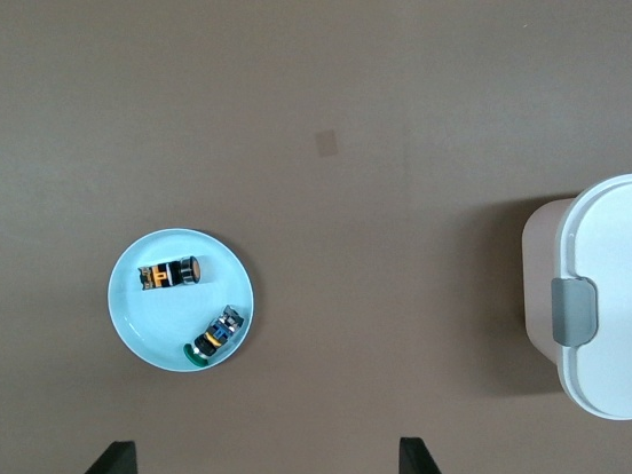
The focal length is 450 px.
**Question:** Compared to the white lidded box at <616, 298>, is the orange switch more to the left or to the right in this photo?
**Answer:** Left

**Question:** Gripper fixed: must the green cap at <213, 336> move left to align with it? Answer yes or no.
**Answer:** No

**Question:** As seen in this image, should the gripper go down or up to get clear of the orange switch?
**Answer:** Down

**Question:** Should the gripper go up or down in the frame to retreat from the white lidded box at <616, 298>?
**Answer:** Down

